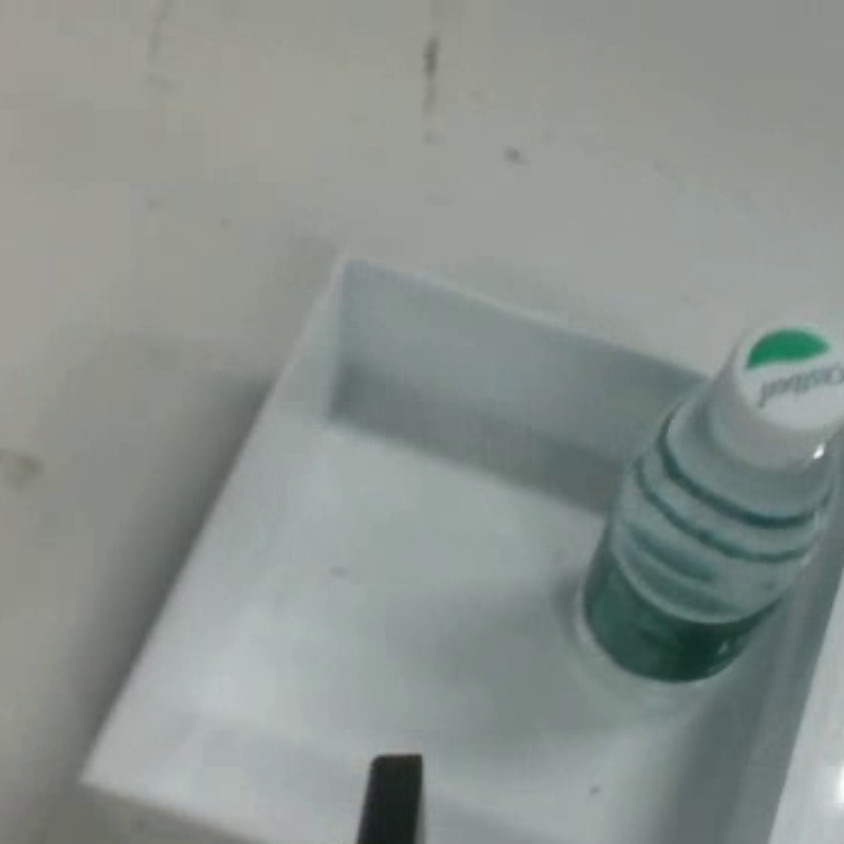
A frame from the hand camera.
Q1. The cap near (785, 382) is bigger than the bottle near (715, 525) in real life: true or false?
A1. false

Q2. Which one would be too big for the other's tight-fitting case, the bottle near (715, 525) or the cap near (785, 382)?
A2. the bottle

